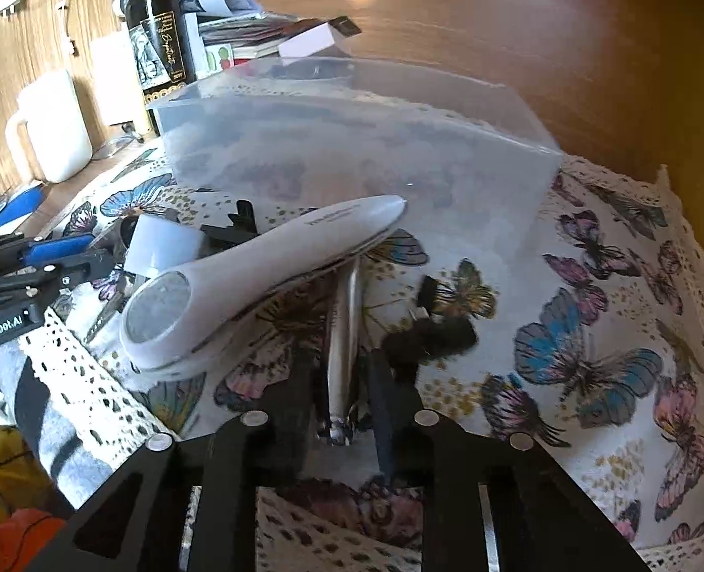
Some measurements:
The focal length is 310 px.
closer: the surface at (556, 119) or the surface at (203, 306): The surface at (203, 306).
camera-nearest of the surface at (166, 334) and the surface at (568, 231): The surface at (166, 334).
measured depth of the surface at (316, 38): 11.0 inches.
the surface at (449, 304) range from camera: 5.9 inches.
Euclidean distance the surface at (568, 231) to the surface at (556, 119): 8.9 inches.
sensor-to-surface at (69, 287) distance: 5.6 inches.
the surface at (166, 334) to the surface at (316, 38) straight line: 14.2 inches.
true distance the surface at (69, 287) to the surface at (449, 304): 9.2 inches.
